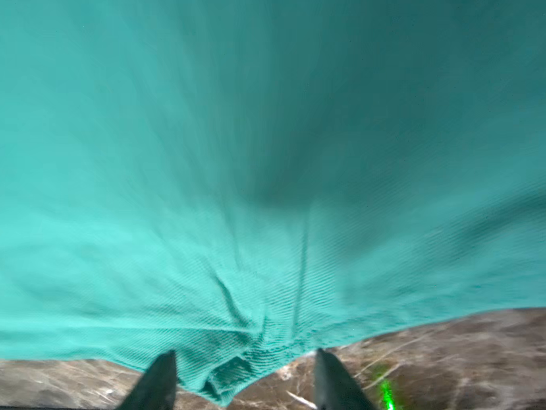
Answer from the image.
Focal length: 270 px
viewer distance to the spot at <94, 88>:
4 inches
the spot at <116, 313> distance from lens:
6 inches
the spot at <505, 361> distance from the spot at <129, 408>:
8 inches
closer to camera (the spot at <129, 408> vs the spot at <393, 379>):
The spot at <129, 408>
farther from lens, the spot at <505, 361> or the spot at <456, 115>:
The spot at <505, 361>
